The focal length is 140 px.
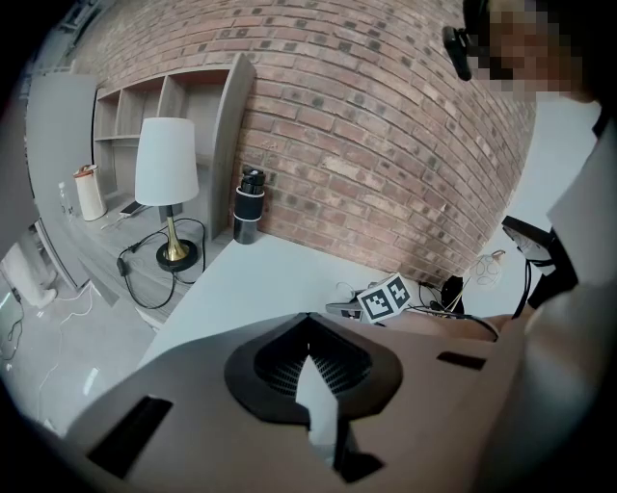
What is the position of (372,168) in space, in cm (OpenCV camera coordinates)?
(22.6, -26.2, 44.7)

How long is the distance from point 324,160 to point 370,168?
6.38 inches

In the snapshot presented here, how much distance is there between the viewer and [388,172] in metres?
0.45

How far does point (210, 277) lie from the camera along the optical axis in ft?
1.15

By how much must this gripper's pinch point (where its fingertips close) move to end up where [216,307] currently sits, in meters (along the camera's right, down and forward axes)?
(-0.221, 0.096, 0.185)

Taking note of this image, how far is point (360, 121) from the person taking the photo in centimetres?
37.0

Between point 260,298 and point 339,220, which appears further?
point 339,220

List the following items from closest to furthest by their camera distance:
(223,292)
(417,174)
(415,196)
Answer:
(223,292) → (417,174) → (415,196)

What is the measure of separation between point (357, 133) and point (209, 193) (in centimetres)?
50.4

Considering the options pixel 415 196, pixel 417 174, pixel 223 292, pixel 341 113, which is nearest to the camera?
pixel 223 292

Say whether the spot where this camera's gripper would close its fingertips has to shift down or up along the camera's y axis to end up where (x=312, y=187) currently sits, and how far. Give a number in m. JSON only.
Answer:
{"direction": "up", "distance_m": 0.257}

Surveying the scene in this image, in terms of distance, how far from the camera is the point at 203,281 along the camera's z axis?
0.33 metres

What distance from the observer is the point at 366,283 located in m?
0.56

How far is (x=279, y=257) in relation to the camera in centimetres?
51.7

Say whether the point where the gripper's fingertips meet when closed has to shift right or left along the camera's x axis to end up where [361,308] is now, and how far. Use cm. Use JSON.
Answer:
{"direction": "right", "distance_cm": 10.7}

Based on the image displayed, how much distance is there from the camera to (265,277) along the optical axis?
1.385ft

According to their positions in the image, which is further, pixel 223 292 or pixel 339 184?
pixel 339 184

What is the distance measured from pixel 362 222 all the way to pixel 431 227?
339 mm

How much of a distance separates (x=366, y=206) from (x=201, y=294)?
1.955ft

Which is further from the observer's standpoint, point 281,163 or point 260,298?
point 281,163

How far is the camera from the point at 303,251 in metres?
0.59

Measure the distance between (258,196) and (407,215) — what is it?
1.860ft

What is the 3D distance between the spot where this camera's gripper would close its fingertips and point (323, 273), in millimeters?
423

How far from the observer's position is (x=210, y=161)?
1.104 feet

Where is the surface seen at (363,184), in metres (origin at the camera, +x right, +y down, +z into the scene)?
(0.202, -0.214, 0.478)

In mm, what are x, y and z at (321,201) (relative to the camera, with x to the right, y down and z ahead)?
(53, -158, 525)

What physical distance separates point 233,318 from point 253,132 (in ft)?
1.84
